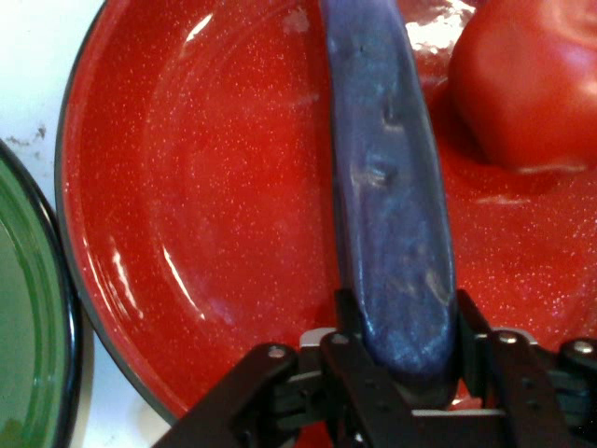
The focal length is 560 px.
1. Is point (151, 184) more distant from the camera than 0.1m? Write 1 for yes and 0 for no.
1
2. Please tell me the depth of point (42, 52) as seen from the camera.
0.246m.
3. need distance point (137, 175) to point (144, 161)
0.007m.
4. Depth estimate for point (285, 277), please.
0.221m.
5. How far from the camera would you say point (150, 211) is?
0.219m.
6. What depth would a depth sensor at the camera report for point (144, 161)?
0.222m.
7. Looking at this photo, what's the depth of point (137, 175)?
0.219m.
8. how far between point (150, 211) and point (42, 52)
0.091m.
